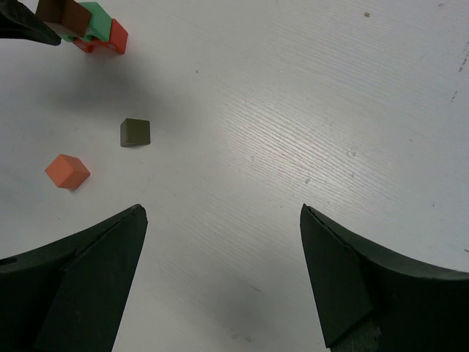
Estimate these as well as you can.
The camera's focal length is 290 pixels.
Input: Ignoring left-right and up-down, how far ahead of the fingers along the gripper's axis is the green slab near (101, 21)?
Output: About 262 millimeters.
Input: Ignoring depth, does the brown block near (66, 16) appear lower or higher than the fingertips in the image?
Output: Higher.
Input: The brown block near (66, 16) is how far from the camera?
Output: About 294 millimeters.
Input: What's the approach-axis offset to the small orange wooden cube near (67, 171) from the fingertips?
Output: About 135 millimeters.
